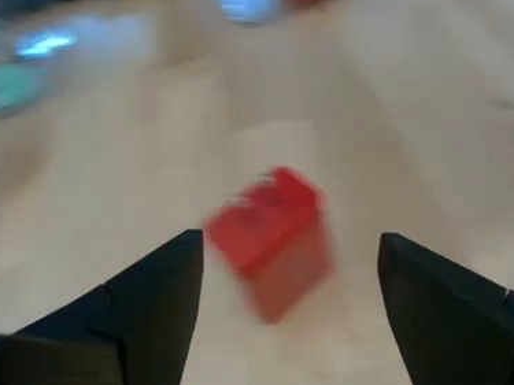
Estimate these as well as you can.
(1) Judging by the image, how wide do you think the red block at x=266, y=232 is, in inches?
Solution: 1.6
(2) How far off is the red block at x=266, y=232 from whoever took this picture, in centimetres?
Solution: 17.1
